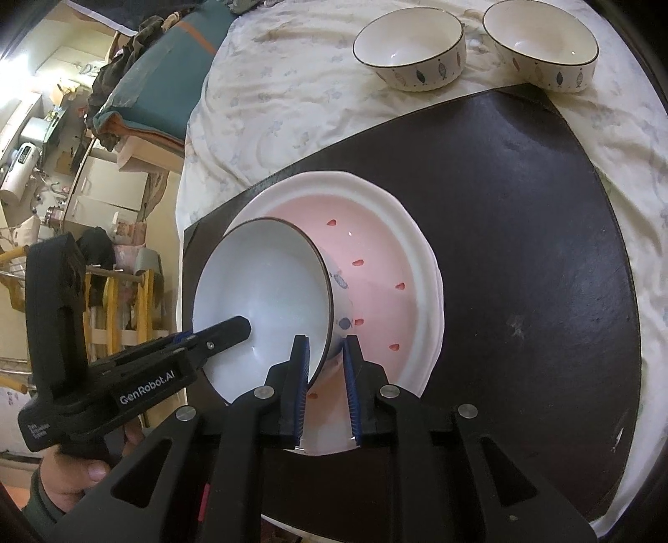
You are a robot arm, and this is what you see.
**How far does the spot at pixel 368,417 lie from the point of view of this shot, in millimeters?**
68

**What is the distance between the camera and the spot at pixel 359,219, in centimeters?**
16.6

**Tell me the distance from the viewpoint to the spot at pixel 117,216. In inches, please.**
67.0

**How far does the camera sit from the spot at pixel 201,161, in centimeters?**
36.4

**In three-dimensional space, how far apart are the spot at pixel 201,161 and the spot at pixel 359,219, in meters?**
0.340

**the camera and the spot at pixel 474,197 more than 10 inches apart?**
No.

